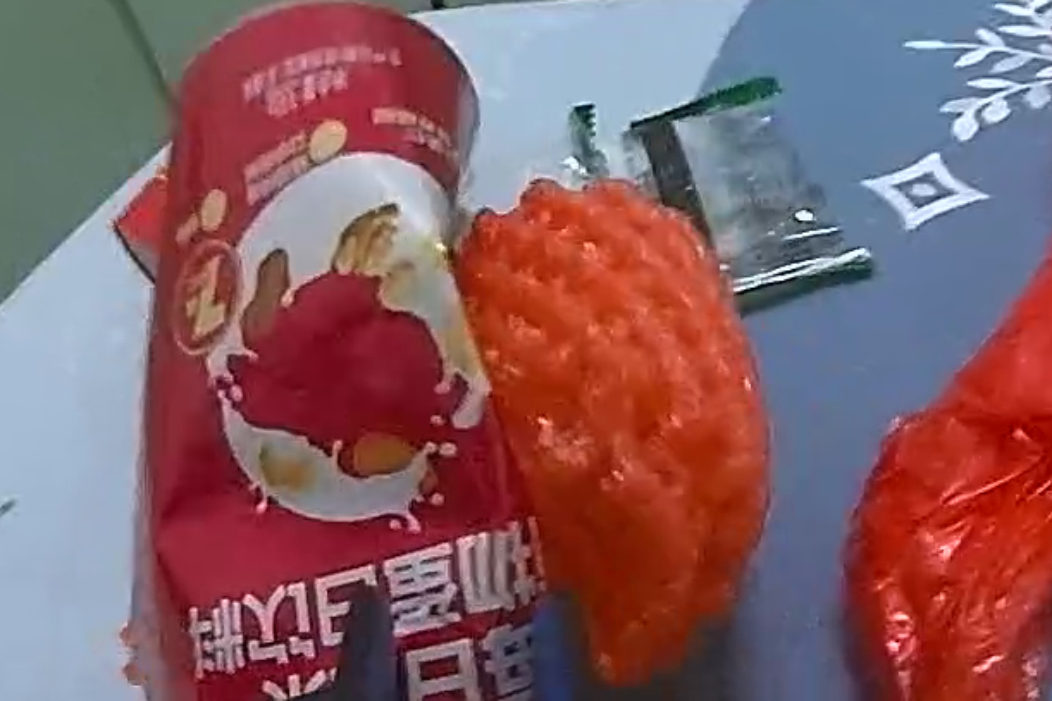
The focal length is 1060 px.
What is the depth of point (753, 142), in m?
0.28
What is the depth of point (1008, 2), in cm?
31.1
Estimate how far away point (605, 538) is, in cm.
13.4
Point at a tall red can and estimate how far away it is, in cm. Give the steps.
Pixel: (319, 426)
Edges: (142, 494), (517, 481)
Span in the image = √((517 - 142)² + (494 - 481)²) = 375 px
Actual span ≈ 4.9 cm
Distance = focal length × actual span / span in the image = 1060 × 4.9 / 375 = 13.9 cm
